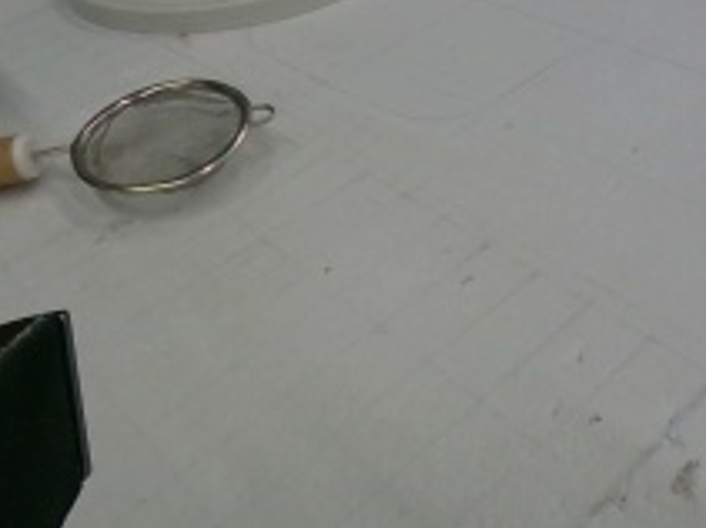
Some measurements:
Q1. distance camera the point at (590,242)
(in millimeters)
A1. about 225 mm

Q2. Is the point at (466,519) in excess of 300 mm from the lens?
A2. no

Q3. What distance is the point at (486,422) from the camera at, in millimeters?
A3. about 181 mm

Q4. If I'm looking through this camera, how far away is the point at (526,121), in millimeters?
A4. about 277 mm

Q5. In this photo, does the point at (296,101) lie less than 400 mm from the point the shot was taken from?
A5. yes

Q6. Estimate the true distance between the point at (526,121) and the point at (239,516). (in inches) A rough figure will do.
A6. about 7 in

